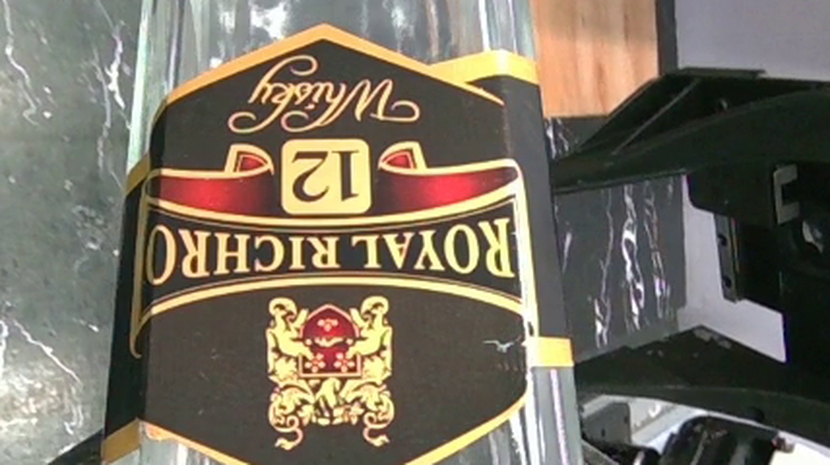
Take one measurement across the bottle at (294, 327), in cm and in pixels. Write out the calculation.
Real size: about 5.8 cm
Edge pixels: (115, 327), (563, 327)
Size in pixels = 563 - 115 = 448 px
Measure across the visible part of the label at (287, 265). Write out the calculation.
Real size: about 5.7 cm
Edge pixels: (125, 251), (560, 291)
Size in pixels = sqrt((560 - 125)^2 + (291 - 251)^2) = 437 px
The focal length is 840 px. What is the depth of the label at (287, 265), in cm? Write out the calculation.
Depth = focal length * real size / size in pixels = 840 * 5.7 / 437 = 11.0 cm
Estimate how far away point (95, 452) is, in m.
0.119
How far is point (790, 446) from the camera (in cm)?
53.0
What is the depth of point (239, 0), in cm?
12.3
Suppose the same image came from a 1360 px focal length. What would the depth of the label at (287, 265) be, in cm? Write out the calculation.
Depth = focal length * real size / size in pixels = 1360 * 5.7 / 437 = 17.7 cm
